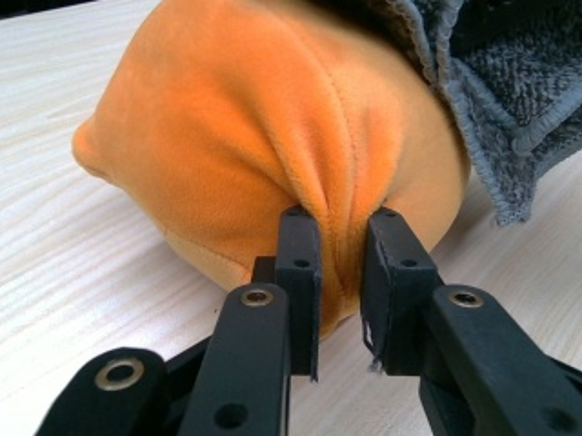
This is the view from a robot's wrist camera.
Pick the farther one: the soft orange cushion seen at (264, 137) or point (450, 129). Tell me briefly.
Point (450, 129), by depth.
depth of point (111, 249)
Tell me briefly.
Estimated at 180 mm.
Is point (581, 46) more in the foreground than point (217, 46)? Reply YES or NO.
NO
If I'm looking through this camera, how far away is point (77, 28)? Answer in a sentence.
That's 335 mm.
